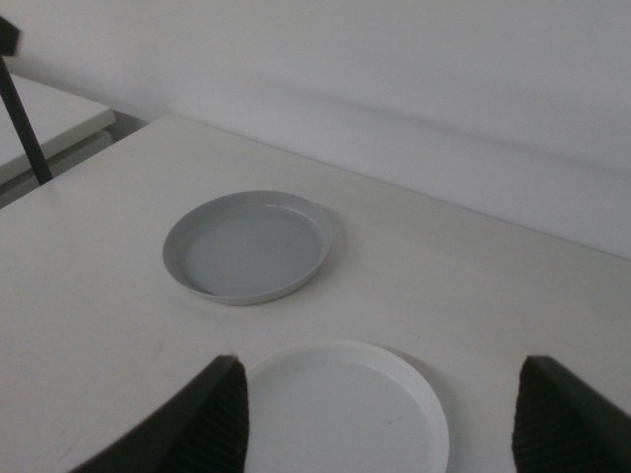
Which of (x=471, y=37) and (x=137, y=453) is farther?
(x=471, y=37)

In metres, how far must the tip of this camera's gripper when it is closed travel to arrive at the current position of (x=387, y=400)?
0.41

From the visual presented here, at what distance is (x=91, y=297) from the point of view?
0.63m

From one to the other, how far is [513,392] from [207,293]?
1.017 ft

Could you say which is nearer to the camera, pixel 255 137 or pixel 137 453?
pixel 137 453

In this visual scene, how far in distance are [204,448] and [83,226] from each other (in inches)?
26.98

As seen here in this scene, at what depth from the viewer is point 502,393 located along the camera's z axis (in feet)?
1.68

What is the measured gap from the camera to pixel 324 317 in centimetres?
58.6

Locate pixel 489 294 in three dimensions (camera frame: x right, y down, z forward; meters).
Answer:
(0.177, 0.059, 0.595)

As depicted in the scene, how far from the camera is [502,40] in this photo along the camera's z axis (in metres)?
0.58

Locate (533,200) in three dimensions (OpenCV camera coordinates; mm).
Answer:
(248, -41, 665)

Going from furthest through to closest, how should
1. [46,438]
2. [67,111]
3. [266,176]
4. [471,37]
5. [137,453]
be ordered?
[67,111]
[266,176]
[471,37]
[46,438]
[137,453]

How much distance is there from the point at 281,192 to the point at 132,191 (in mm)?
208

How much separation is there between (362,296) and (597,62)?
316 millimetres

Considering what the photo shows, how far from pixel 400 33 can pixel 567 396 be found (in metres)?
0.61

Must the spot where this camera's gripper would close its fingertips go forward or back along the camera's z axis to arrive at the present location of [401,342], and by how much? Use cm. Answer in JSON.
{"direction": "forward", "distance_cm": 44.2}

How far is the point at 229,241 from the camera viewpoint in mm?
671

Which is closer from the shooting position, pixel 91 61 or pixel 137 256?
pixel 137 256

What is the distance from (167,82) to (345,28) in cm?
36.8

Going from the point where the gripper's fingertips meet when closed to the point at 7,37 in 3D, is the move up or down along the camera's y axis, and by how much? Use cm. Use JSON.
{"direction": "up", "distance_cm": 18.5}

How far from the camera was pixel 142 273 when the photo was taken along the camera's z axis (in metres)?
0.65

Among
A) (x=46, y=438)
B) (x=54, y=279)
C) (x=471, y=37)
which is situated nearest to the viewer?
(x=46, y=438)

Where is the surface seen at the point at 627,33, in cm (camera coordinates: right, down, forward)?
(27.5, -17.9, 51.1)

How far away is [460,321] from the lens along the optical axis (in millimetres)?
573

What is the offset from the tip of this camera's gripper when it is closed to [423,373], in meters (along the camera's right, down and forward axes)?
(0.084, 0.093, 0.415)

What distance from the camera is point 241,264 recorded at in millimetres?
641

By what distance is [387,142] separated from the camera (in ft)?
2.45
